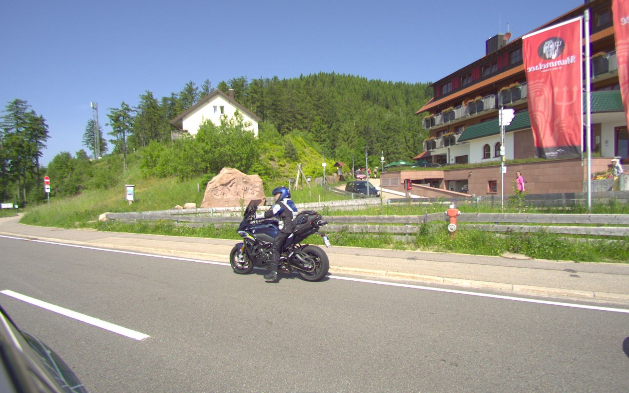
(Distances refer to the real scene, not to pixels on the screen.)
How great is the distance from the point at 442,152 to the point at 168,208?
36.9 meters

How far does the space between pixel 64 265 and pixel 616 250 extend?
467 inches

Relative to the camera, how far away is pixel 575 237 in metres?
6.77

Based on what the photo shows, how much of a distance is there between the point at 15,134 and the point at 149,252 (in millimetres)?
91159

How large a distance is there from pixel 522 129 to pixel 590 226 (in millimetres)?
21160

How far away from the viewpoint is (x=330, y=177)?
125 ft

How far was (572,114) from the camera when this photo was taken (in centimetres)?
963

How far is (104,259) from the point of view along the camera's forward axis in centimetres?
842

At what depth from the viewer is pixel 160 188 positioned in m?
23.8

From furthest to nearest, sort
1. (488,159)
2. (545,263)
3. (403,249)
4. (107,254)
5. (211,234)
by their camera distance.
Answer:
(488,159), (211,234), (107,254), (403,249), (545,263)

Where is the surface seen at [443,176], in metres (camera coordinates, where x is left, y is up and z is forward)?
(-11.75, 1.65, 28.65)

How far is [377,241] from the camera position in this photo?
8521mm

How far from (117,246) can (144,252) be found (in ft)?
5.96

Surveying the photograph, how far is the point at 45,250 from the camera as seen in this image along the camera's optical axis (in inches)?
409

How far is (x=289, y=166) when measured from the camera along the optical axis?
3736cm

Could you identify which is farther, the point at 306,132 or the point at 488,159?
the point at 306,132

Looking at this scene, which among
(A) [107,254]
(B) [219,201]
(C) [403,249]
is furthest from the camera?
(B) [219,201]

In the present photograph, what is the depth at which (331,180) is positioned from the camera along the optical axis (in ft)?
123

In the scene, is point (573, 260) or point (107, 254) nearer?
point (573, 260)

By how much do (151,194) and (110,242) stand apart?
1002 centimetres

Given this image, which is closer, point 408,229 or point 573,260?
point 573,260

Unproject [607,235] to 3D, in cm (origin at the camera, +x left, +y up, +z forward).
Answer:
(-609, -81, 668)

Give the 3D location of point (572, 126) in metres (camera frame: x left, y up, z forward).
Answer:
(-7.76, 1.98, 9.64)
